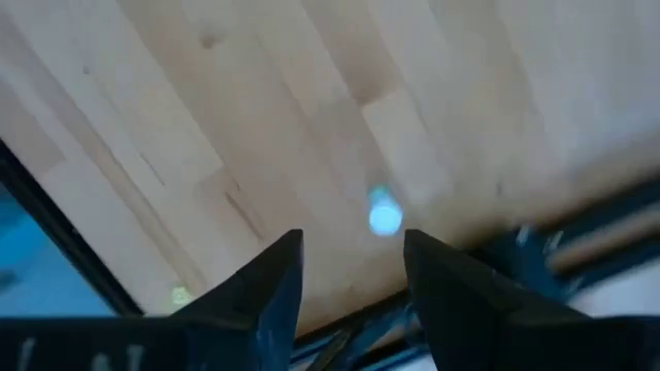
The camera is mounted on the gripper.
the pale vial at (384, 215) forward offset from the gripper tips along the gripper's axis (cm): 15.9
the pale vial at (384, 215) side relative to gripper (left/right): right
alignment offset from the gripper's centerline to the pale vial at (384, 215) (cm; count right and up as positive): [3.5, -7.0]
